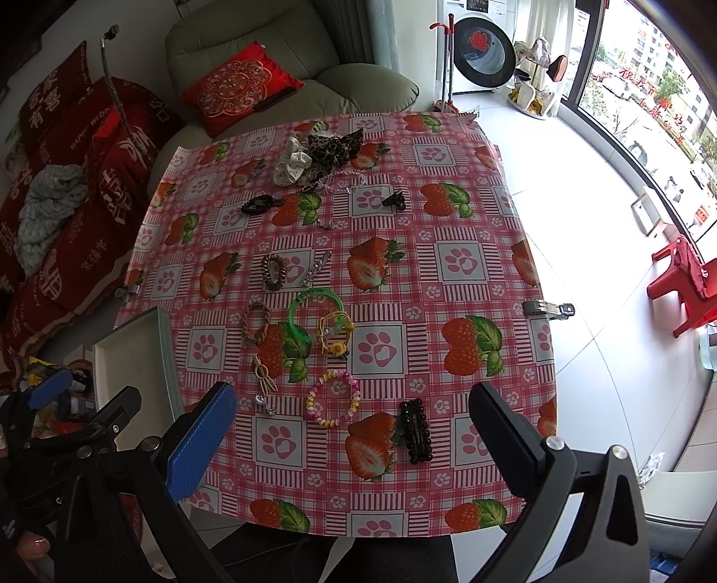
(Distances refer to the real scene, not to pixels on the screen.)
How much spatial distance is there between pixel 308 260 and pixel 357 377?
0.612 feet

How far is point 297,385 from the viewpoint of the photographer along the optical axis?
1.119 feet

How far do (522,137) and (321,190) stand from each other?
5.383 feet

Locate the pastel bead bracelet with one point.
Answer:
(333,399)

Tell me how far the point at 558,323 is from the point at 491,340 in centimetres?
83.1

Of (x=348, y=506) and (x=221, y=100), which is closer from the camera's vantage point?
(x=348, y=506)

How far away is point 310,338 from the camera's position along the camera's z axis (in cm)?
36.1

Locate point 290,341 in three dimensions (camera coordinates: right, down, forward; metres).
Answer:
(-0.081, 0.046, 0.364)

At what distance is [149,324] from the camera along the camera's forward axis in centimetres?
39.5

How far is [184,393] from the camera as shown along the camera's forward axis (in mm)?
353

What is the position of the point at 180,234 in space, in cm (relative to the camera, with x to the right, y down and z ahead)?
(-34.7, -14.6, 47.0)

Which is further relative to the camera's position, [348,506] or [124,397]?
[348,506]

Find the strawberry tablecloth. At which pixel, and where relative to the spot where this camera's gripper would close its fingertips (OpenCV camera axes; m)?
(471,278), offset (0.169, -0.076, 0.234)

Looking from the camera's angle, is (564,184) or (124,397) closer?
(124,397)

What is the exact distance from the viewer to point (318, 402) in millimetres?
331

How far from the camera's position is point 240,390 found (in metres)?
0.346

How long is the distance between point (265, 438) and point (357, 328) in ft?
0.630

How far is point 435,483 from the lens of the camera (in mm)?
275

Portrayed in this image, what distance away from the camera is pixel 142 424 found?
0.335m
